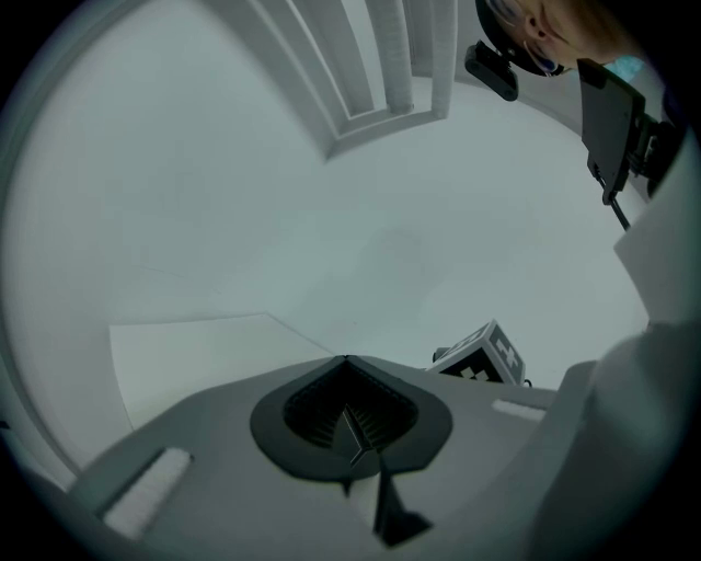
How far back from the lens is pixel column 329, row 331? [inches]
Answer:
25.5
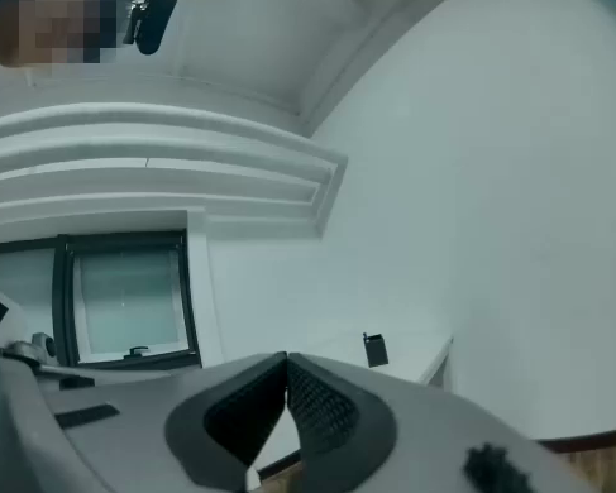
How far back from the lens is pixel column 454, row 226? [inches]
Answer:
33.6
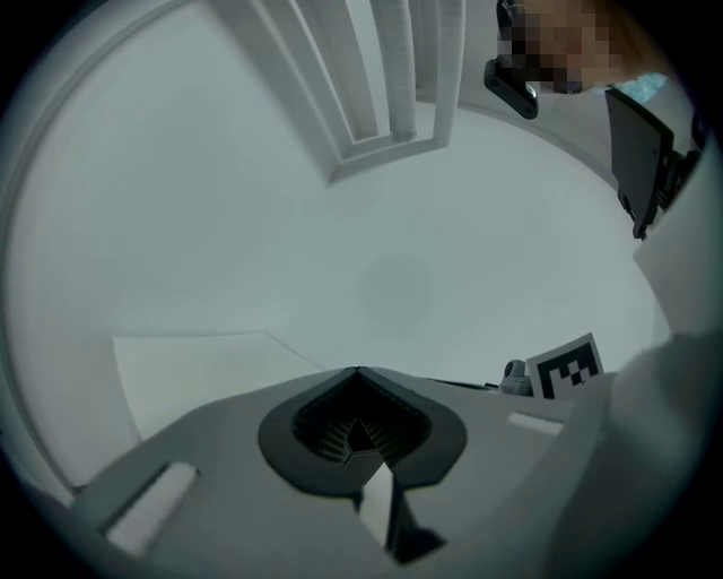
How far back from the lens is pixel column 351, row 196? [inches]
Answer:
30.6
